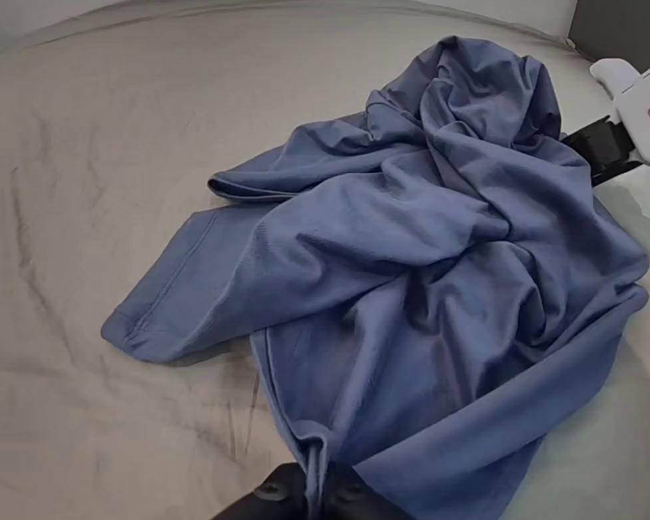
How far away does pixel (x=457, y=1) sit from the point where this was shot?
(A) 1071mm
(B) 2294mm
(A)
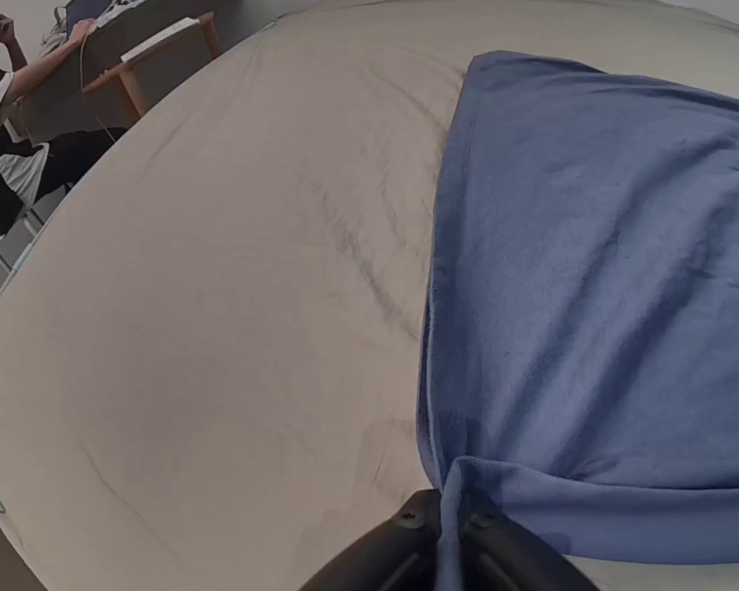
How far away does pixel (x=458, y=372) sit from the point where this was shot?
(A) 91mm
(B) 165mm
(B)
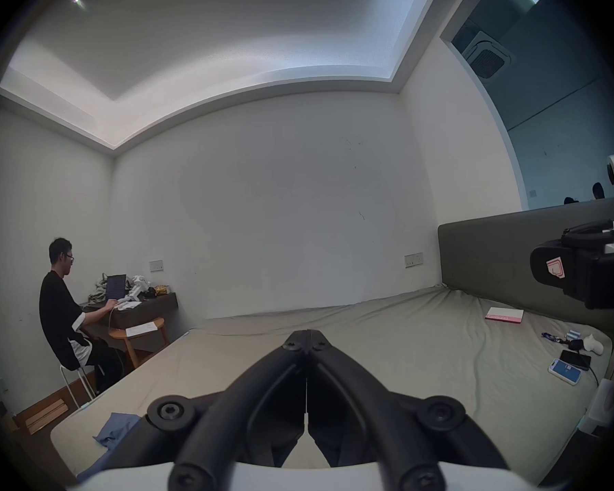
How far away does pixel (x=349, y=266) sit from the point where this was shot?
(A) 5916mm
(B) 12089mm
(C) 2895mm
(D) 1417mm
(D)
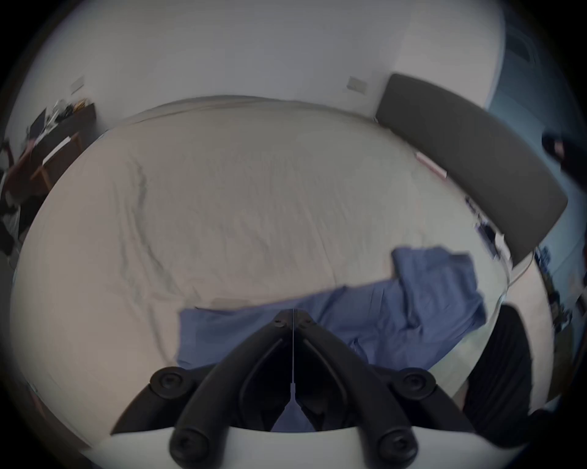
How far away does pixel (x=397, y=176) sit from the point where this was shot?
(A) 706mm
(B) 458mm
(B)
